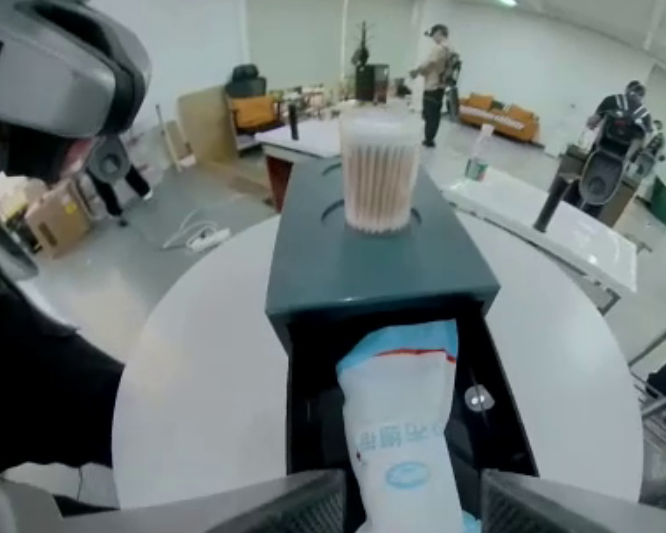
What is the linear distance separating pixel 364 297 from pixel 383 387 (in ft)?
0.186

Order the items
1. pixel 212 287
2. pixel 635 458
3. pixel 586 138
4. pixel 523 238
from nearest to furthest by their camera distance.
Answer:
1. pixel 635 458
2. pixel 212 287
3. pixel 523 238
4. pixel 586 138

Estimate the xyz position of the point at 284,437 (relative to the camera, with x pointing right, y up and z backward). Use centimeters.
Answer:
(-4.2, -12.0, -17.1)

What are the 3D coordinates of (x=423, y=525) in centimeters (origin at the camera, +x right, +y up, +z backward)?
(3.5, -11.8, -8.0)

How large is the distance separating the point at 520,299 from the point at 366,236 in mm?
188

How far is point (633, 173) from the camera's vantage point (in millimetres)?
1546

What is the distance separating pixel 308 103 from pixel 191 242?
2.626m

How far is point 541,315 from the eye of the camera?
22.4 centimetres

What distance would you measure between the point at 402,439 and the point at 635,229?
4450mm

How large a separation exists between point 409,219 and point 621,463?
0.288 m

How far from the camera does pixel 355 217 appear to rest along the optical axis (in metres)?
0.216

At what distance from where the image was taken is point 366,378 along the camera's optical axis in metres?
0.160

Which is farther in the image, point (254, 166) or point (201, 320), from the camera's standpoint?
point (254, 166)

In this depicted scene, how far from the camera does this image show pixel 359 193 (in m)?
0.202

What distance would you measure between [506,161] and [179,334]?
4312 millimetres

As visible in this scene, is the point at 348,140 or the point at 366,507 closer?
the point at 366,507

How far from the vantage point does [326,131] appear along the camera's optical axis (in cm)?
144.0

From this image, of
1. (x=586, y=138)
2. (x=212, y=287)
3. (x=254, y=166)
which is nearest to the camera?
(x=212, y=287)

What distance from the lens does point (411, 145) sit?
0.564 feet

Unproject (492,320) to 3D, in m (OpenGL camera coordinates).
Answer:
(0.156, -0.048, -0.228)

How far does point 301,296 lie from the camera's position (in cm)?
16.9

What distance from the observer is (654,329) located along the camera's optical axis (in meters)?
1.134

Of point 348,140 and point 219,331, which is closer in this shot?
point 348,140
